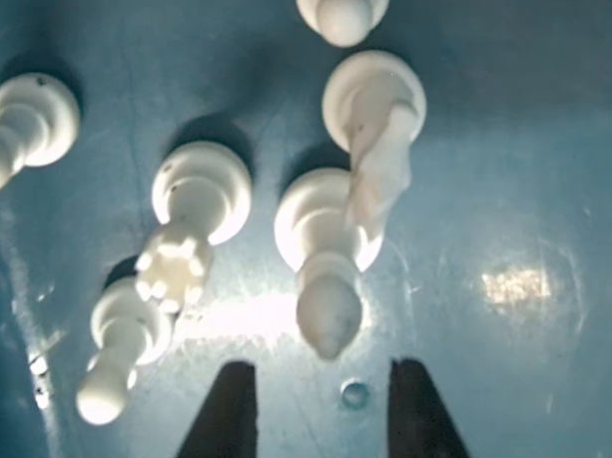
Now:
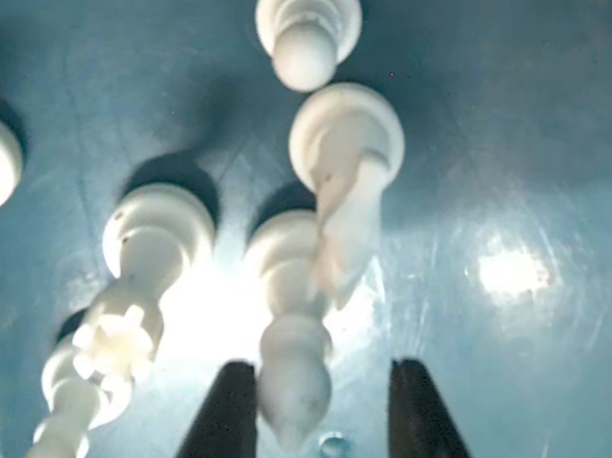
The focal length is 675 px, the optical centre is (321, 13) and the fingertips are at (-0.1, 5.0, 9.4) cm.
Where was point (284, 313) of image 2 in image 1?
[318, 252]
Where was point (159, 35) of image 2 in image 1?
[205, 6]
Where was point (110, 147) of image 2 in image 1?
[158, 107]
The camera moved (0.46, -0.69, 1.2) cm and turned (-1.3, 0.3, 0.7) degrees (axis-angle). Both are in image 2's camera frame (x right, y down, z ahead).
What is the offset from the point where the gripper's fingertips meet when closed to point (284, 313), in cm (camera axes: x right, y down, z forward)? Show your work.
Match in image 1: (318, 252)
Lens distortion: small
With the camera's turn undone = (318, 252) rotated by (1.3, -0.3, -0.7) degrees = (317, 235)
Parallax in y = 235 - 313 = -78 px
Pixels from centre = 235 - 13 = 222 px
Depth = (focal length × move down - pixels from centre × move ahead) / parallax = (675 × (-0.69) - 222 × 1.2) / (-78) = (-465.75 - 266.4) / (-78) = -732.15 / (-78) = 9.4 cm
Right of the camera ≈ -0.5 cm
Down from the camera ≈ 3.9 cm
Offset = (right, down, depth) - fingertips = (-0.5, 3.9, 9.4) - (-0.1, 5.0, 9.4) = (-0.4, -1.1, 0.0) cm
Is that point where the fingertips would close? maybe
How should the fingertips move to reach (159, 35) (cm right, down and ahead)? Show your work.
Match in image 1: (205, 6)
Lens distortion: small
With the camera's turn undone = (205, 6) rotated by (1.3, -0.3, -0.7) degrees = (201, -8)
Parallax in y = -8 - 35 = -43 px
Pixels from centre = -8 - 13 = -21 px
Depth = (focal length × move down - pixels from centre × move ahead) / parallax = (675 × (-0.69) - (-21) × 1.2) / (-43) = (-465.75 - (-25.2)) / (-43) = -440.55 / (-43) = 10.2 cm
Right of the camera = (x - centre x) × depth / focal length = (159 - 321) × 10.2 / 675 = -2.4 cm
Down from the camera = (y - centre y) × depth / focal length = (35 - 13) × 10.2 / 675 = 0.3 cm
Offset = (right, down, depth) - fingertips = (-2.4, 0.3, 10.2) - (-0.1, 5.0, 9.4) = (-2.3, -4.7, 0.8) cm
Is that point where the fingertips would close? no
